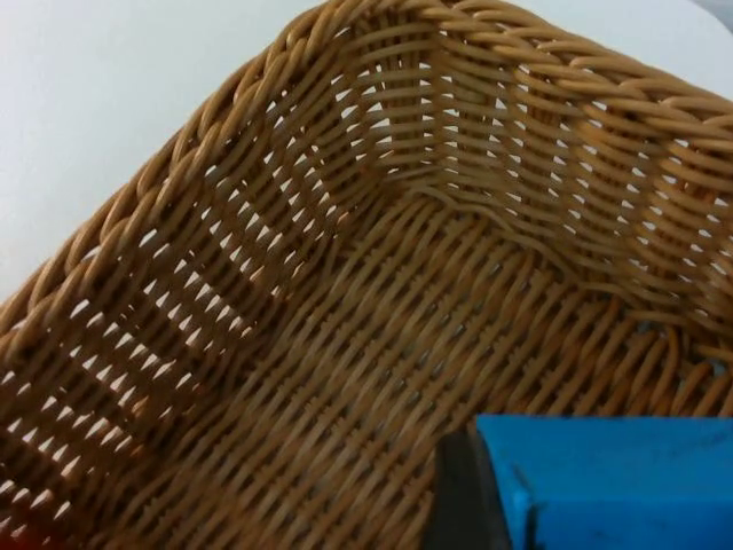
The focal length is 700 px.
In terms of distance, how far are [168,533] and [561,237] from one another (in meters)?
0.14

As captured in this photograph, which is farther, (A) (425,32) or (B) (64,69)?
(B) (64,69)

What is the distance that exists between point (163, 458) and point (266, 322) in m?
0.05

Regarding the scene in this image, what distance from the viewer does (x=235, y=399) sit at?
212mm

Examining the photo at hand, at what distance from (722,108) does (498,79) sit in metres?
0.06

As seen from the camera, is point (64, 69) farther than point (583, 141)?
Yes

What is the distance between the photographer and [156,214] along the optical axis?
184 mm

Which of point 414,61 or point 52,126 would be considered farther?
point 52,126

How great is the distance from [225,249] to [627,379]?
0.392 ft

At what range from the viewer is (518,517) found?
83mm

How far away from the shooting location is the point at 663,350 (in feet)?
0.65

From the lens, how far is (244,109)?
7.55 inches

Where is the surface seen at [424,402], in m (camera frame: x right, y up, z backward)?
(0.017, -0.031, -0.201)

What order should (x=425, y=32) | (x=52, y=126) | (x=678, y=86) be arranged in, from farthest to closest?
(x=52, y=126) > (x=425, y=32) > (x=678, y=86)

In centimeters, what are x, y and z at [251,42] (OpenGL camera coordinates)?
(-4.8, 10.6, -29.7)

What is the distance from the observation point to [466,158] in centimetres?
21.9

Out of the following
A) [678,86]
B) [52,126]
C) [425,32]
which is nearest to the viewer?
[678,86]

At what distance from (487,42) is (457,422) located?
0.344 feet

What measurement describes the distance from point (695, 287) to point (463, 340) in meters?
0.07

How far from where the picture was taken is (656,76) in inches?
6.88

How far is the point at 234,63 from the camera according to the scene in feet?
0.96

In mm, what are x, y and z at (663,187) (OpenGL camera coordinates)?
(77, 28, -181)

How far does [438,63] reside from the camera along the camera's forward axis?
0.678 ft
